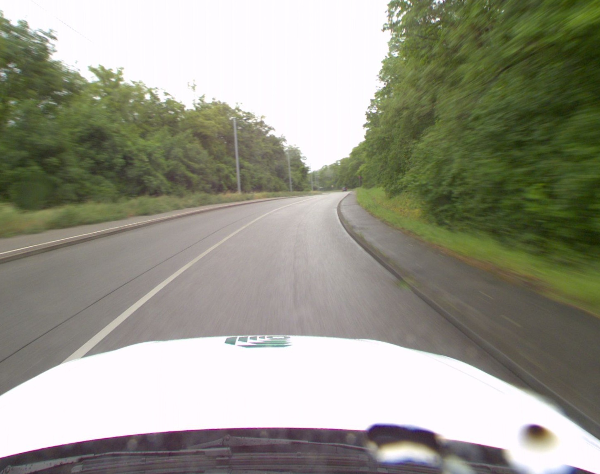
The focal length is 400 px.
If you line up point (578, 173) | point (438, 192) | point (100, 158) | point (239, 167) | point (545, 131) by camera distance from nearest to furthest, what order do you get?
point (578, 173) → point (545, 131) → point (438, 192) → point (100, 158) → point (239, 167)

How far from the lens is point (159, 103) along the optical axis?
143 ft

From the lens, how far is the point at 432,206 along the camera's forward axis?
13.7 meters

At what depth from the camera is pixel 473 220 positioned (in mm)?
11196

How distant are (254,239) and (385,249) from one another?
390 centimetres

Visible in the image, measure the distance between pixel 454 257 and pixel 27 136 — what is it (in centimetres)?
1943

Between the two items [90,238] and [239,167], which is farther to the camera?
[239,167]

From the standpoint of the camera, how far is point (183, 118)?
4297 cm

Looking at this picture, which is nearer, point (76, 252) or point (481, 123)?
point (76, 252)

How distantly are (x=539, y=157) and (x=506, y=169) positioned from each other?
1279 millimetres

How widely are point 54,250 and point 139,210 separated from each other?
39.0 feet

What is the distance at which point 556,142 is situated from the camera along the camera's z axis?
930cm

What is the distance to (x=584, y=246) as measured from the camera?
7.87 meters

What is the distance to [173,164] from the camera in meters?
30.7

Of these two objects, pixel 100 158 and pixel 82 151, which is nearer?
pixel 82 151

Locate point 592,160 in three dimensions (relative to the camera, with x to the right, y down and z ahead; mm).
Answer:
(4681, -1273, 7057)

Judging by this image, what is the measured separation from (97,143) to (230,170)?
83.4ft

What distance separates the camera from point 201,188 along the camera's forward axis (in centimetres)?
3342

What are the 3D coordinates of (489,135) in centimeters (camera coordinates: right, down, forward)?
(438, -241, 989)

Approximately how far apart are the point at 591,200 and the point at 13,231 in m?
14.3

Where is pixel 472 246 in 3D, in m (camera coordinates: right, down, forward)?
(3.13, 0.13, 8.01)

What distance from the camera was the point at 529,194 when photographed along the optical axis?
27.5 ft

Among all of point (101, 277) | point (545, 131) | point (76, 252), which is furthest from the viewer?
point (545, 131)
